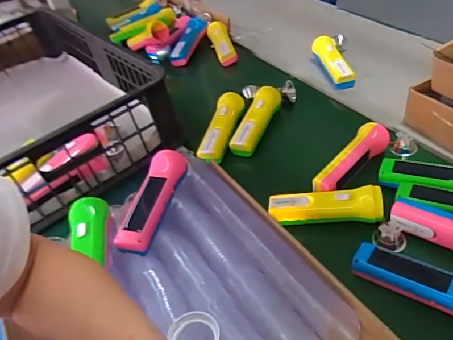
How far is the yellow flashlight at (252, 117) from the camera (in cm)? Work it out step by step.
Endpoints: (274, 87), (237, 155)
Physical size: about 14.2 cm
Apparent size = sqrt((274 - 237)^2 + (155 - 87)^2) = 77 px
Focal length: about 390 px
Distance from the camera = focal length * physical size / apparent size = 390 * 14.2 / 77 = 71.9 cm
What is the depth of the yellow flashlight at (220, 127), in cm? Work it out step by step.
Endpoints: (235, 92), (207, 160)
Physical size: about 13.3 cm
Apparent size = sqrt((235 - 207)^2 + (160 - 92)^2) = 74 px
Distance from the camera = focal length * physical size / apparent size = 390 * 13.3 / 74 = 70.1 cm
